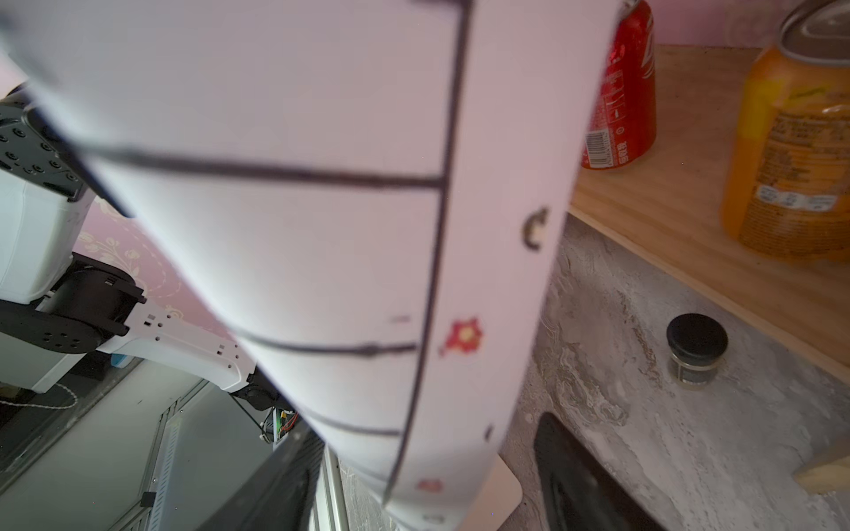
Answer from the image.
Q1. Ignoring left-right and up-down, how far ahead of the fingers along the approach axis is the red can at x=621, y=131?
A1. about 19.1 cm

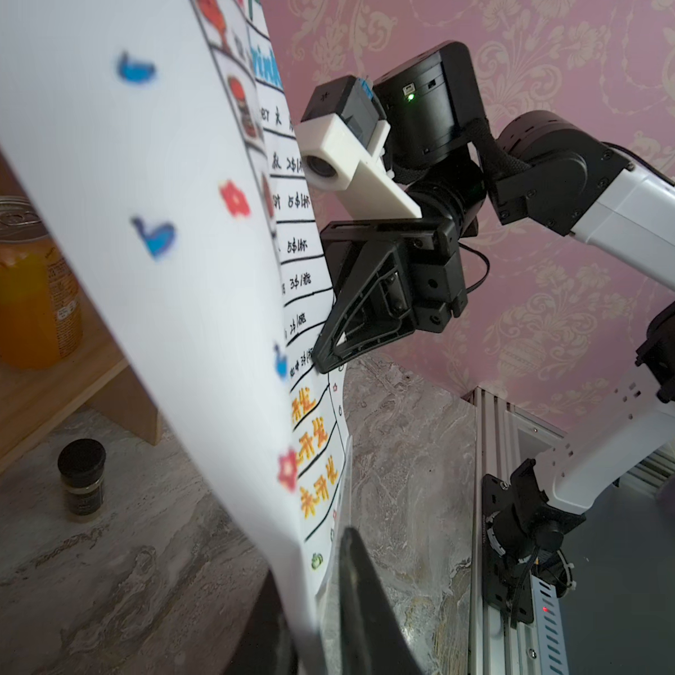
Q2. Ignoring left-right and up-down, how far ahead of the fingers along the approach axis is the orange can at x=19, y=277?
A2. about 17.5 cm

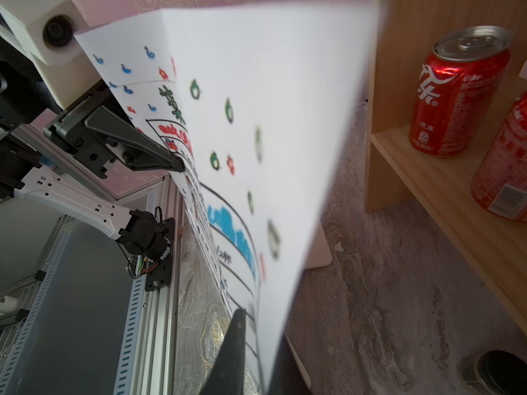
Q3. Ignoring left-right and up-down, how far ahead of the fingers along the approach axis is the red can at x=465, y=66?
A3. about 16.5 cm

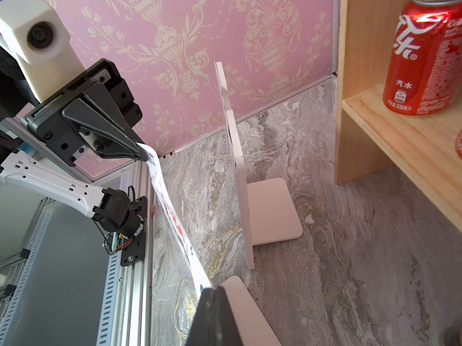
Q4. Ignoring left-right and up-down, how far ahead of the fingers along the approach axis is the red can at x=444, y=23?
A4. about 15.4 cm

